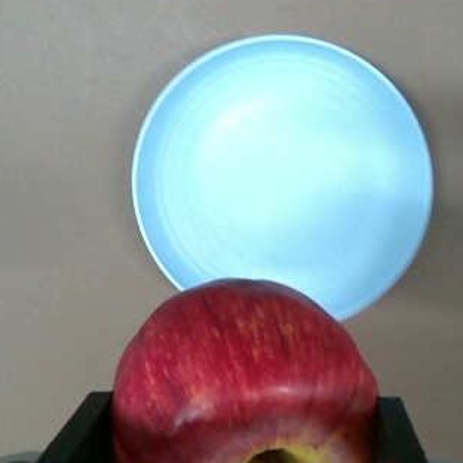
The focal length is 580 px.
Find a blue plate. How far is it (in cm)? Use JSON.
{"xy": [281, 168], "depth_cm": 39.6}
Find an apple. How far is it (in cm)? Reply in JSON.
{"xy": [244, 402], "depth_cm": 12.5}
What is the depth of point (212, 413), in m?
0.125
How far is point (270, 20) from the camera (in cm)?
38.0
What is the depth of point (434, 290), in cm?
42.1
